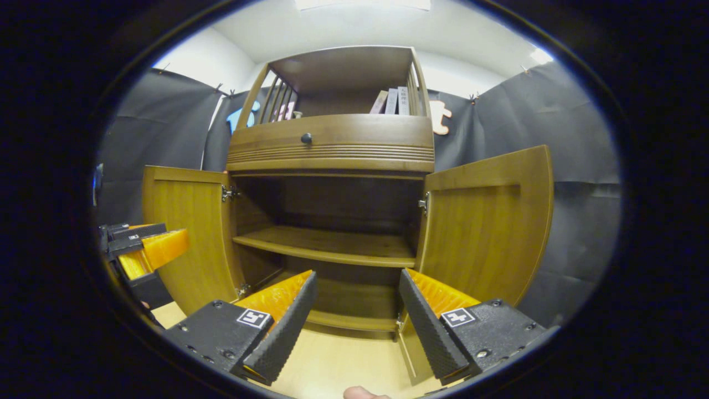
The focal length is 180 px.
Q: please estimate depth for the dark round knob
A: ~35.9 centimeters
